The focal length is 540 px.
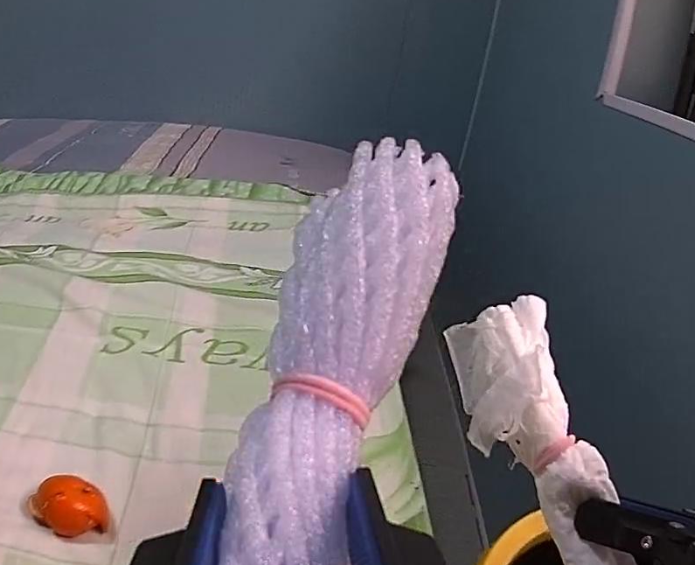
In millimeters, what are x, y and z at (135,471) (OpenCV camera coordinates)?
(-184, 163, 422)

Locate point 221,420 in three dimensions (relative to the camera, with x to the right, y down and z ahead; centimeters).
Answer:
(-12.2, 13.3, 50.2)

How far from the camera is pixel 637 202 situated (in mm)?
753

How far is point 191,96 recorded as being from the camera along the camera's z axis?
1.653m

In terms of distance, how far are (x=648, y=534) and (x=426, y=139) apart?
167.7 cm

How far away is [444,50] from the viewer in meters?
1.608

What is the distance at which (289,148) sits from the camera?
158.1cm

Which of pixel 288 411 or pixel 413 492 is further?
pixel 413 492

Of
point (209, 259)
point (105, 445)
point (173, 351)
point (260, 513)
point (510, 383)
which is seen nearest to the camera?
point (260, 513)

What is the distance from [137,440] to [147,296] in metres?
0.250

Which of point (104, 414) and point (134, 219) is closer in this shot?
point (104, 414)

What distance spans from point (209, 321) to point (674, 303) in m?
0.613

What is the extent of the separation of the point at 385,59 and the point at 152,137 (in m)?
0.761

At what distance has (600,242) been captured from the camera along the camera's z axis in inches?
33.59

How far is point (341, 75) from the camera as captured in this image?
1.643 metres

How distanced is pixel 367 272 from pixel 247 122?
1.686 metres

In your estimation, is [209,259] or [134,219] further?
[134,219]

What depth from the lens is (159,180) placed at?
3.315 ft

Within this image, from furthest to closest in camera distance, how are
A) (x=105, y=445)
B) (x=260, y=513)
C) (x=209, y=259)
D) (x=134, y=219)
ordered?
(x=134, y=219) → (x=209, y=259) → (x=105, y=445) → (x=260, y=513)

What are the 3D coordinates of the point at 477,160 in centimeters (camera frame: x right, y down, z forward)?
(40.6, -38.3, 161.1)

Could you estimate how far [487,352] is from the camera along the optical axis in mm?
239

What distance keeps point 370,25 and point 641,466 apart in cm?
145.0

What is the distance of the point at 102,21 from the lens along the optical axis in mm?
1513
